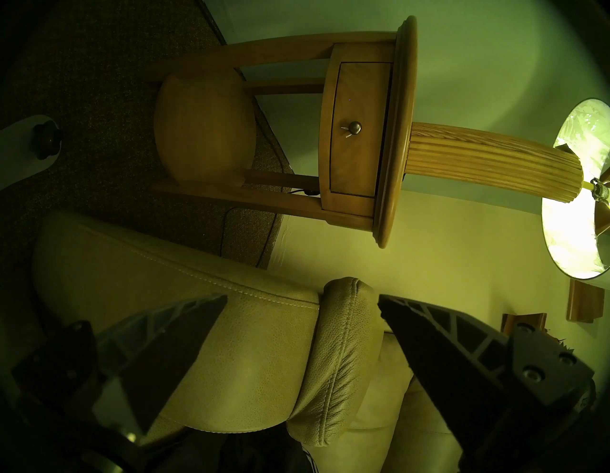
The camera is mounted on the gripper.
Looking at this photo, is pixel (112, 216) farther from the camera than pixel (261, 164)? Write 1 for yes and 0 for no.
0

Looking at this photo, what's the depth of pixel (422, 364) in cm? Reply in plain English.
Pixel (422, 364) appears at a camera distance of 8.0 centimeters.

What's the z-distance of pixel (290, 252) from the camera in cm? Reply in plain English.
Along the camera's viewing axis, pixel (290, 252) is 141.1 centimeters out.

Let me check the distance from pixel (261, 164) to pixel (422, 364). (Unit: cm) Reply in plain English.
Pixel (422, 364) lies at a distance from pixel (261, 164) of about 113.2 centimeters.

